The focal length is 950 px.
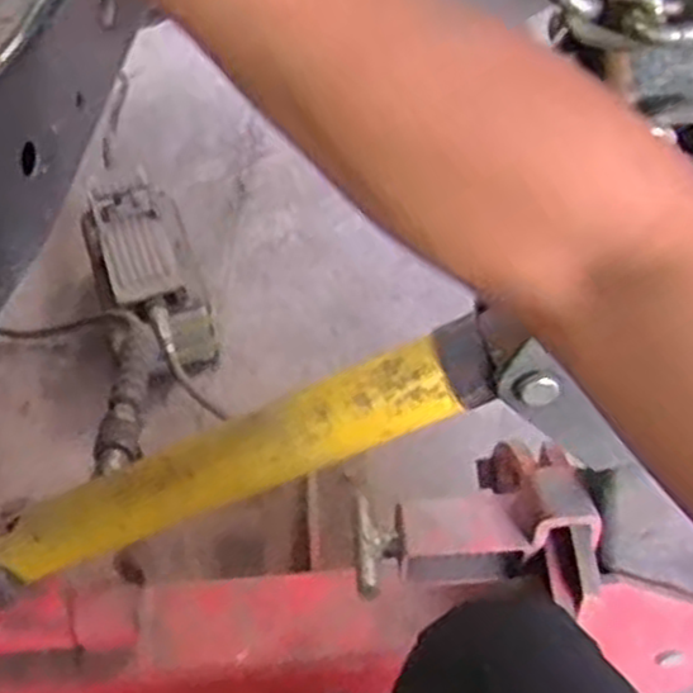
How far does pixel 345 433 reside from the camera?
62.3 centimetres

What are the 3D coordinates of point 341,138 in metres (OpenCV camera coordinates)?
(-0.002, -0.070, 0.326)

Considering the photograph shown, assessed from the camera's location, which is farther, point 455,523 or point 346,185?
point 455,523

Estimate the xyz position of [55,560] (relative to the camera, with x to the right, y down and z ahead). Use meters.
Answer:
(-0.210, 0.154, 0.681)

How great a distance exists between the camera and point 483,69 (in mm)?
293

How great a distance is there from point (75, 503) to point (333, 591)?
26.2cm

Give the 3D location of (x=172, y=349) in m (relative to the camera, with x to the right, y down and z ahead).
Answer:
(-0.206, 0.003, 1.127)

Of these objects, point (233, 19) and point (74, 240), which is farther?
point (74, 240)

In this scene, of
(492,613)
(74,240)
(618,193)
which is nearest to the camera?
(618,193)

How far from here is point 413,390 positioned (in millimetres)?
605

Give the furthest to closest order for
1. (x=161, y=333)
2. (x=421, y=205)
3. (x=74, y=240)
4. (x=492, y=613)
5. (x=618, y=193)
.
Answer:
(x=74, y=240) → (x=161, y=333) → (x=492, y=613) → (x=421, y=205) → (x=618, y=193)

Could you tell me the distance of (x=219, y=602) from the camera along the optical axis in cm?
83.5

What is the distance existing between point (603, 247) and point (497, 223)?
3.6cm

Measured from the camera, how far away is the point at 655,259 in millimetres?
292

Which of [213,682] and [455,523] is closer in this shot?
[455,523]

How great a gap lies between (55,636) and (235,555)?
33.5 centimetres

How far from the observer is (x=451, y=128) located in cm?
30.6

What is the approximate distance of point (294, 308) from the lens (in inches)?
52.82

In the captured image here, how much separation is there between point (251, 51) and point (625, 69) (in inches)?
8.42

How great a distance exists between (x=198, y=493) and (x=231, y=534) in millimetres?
448

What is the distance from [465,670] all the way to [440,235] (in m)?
0.287

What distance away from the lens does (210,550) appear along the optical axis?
109.2 cm

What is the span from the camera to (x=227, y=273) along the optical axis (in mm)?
1374
